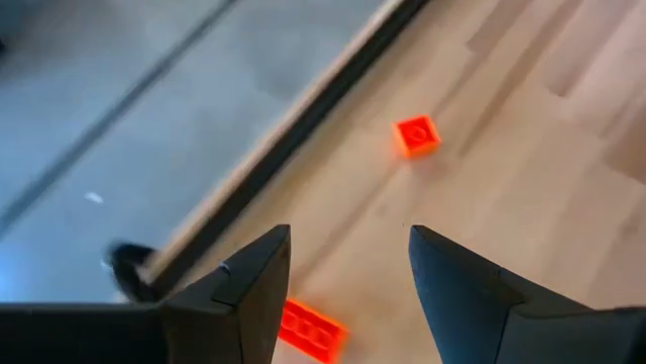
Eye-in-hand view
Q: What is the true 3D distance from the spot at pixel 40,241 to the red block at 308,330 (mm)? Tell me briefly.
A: Straight line: 1709 millimeters.
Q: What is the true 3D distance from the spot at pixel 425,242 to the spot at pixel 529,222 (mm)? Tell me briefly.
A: Straight line: 237 millimeters.
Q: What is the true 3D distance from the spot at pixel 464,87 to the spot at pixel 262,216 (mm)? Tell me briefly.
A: Straight line: 242 millimeters.
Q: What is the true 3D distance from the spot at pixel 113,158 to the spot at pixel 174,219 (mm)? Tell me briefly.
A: Straight line: 479 millimeters.
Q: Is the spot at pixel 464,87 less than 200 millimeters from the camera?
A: no
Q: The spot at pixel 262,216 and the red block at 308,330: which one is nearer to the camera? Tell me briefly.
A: Should be the red block at 308,330.
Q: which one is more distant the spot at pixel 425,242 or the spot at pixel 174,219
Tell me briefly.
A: The spot at pixel 174,219 is more distant.
